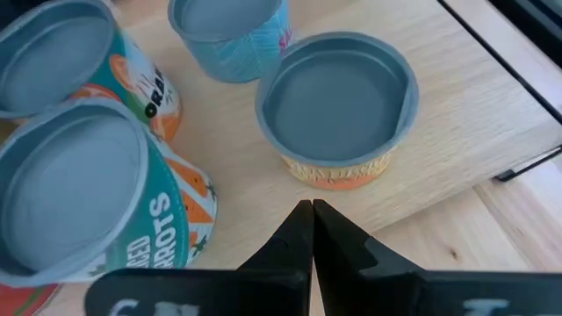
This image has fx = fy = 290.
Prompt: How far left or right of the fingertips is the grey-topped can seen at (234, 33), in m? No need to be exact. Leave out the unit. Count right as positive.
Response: -0.03

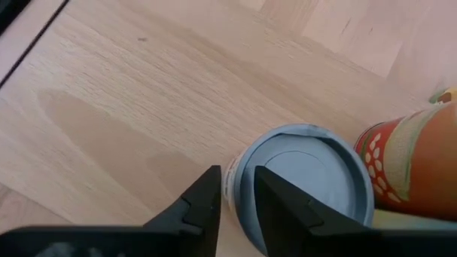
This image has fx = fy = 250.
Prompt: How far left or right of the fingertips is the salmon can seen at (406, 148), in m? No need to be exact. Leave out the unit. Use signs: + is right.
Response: 0.09

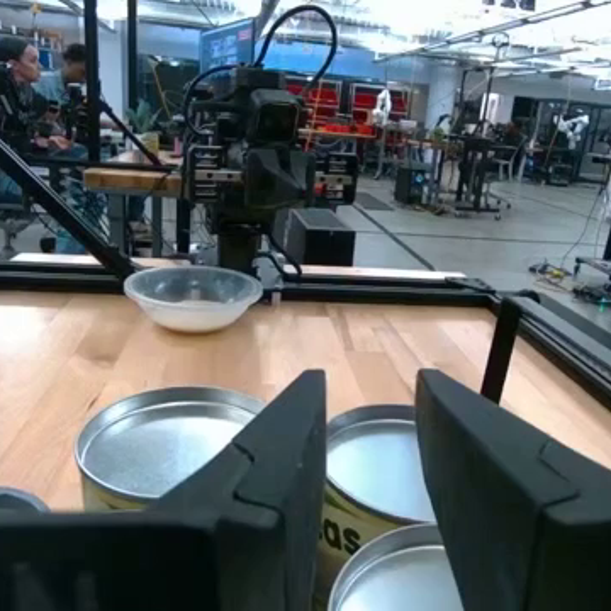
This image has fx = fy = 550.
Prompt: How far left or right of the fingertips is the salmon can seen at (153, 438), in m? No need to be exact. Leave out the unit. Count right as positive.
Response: -0.07

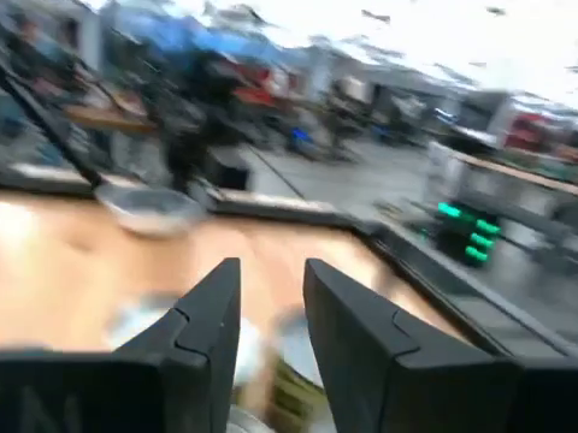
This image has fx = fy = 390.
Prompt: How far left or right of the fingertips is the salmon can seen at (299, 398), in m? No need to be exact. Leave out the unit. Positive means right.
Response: 0.02

